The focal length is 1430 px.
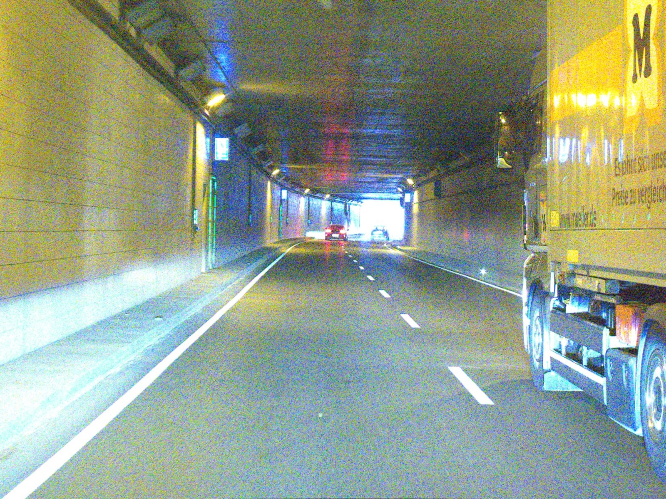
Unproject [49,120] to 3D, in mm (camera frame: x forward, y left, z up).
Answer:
(14220, 2821, 1275)

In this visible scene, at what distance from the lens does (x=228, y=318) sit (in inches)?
879

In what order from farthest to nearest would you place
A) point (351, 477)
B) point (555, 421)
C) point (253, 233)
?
point (253, 233), point (555, 421), point (351, 477)

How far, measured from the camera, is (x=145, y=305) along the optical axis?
21.5 meters

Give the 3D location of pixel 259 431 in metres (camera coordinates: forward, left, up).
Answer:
(10.74, 0.55, -1.36)

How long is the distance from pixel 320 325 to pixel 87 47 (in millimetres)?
6524

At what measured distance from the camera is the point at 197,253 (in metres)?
29.7

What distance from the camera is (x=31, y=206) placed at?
13447mm

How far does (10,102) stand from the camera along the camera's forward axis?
12.5 meters

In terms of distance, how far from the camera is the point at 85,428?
10.8 m

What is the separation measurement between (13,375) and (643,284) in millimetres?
5840

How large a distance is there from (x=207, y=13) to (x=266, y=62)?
6266mm

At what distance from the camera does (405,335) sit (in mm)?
19804

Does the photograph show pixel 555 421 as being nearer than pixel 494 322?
Yes

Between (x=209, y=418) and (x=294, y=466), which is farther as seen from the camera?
(x=209, y=418)

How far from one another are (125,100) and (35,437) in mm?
9689

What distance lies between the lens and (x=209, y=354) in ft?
54.5

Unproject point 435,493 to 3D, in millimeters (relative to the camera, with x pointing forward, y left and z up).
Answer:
(8300, -597, -1414)

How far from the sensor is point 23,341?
43.1 feet

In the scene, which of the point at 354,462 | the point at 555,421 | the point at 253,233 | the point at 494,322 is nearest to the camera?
the point at 354,462

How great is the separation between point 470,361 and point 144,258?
686 cm

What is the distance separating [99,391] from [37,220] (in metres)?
1.95

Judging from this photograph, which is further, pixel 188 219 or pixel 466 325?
pixel 188 219
